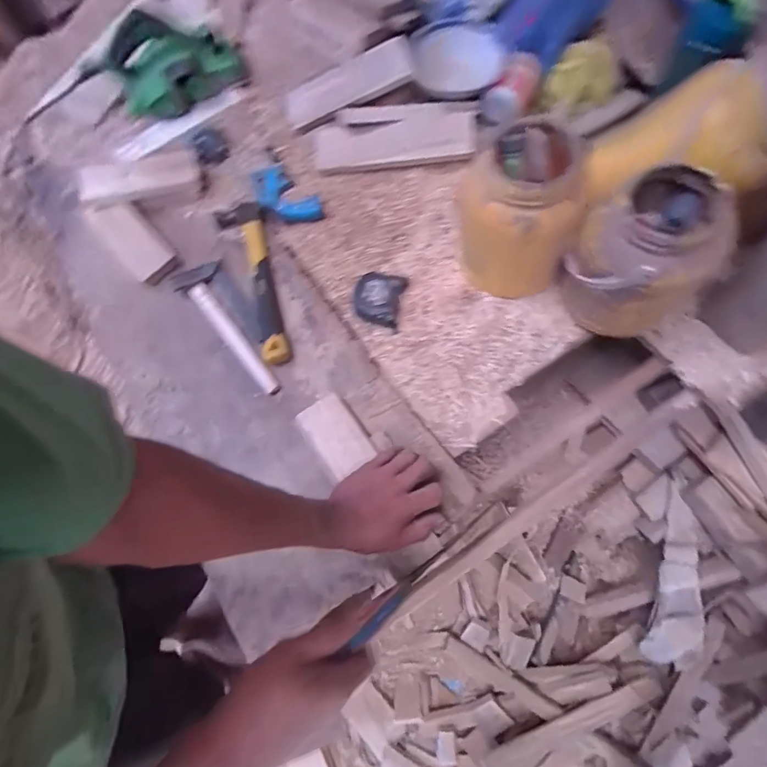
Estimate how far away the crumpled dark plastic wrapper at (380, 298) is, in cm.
65.9
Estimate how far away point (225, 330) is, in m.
0.640
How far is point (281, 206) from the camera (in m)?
0.730
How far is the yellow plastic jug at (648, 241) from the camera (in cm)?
52.9
